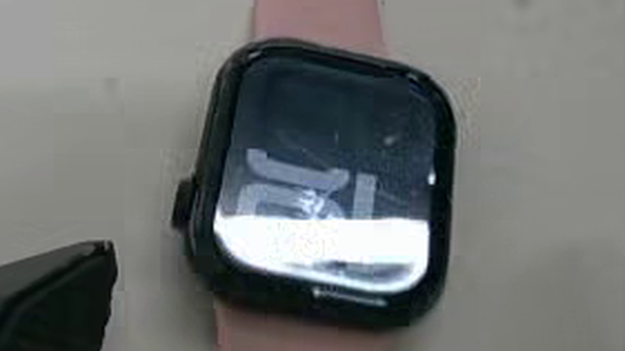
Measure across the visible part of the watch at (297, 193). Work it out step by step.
Real span ~ 3.5 cm
Edges: (180, 187), (451, 203)
Span in pixels = sqrt((451 - 180)**2 + (203 - 187)**2) = 271 px
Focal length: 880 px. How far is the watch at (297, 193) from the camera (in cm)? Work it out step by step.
Depth = focal length * real span / span in pixels = 880 * 3.5 / 271 = 11.4 cm
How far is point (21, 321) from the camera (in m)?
0.073
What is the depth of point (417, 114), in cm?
11.9
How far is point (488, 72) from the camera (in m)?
0.134
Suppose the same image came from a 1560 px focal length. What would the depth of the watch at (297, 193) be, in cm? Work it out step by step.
Depth = focal length * real span / span in pixels = 1560 * 3.5 / 271 = 20.1 cm
